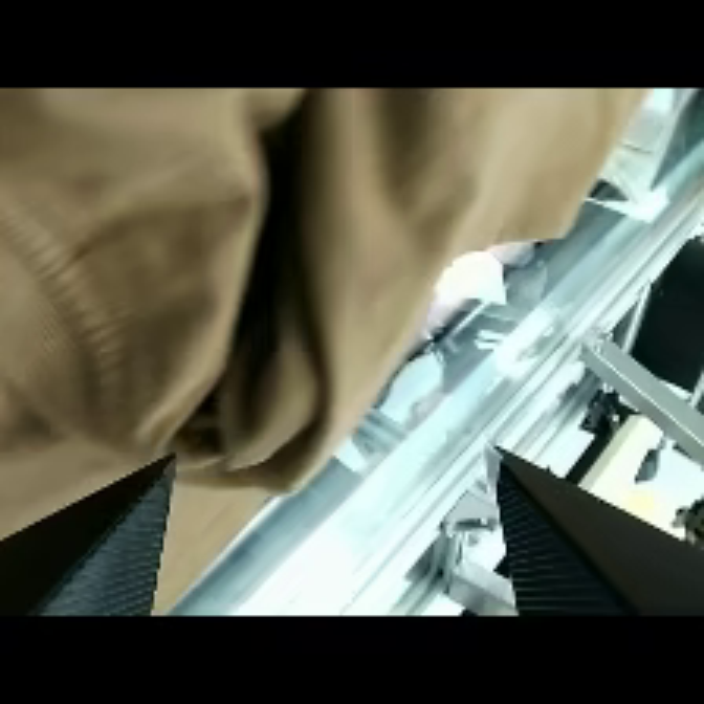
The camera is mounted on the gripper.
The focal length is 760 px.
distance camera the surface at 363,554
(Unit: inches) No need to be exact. 18in.
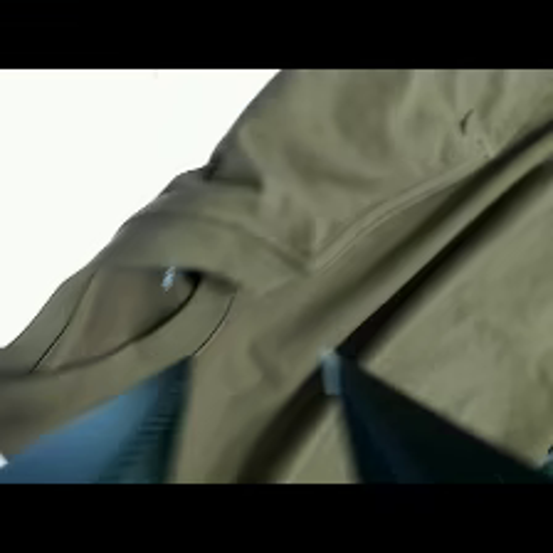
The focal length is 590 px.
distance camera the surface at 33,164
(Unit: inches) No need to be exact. 9in.
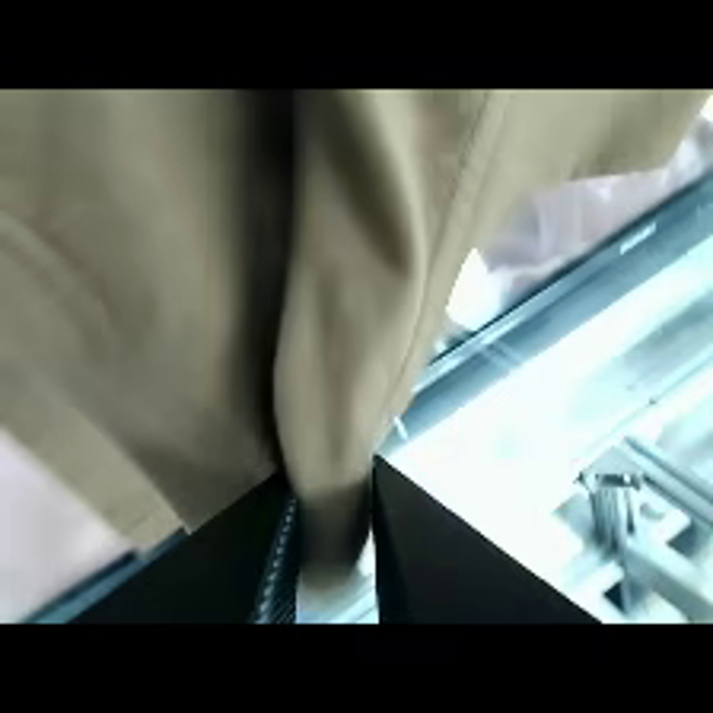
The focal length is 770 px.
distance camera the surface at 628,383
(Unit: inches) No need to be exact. 21in.
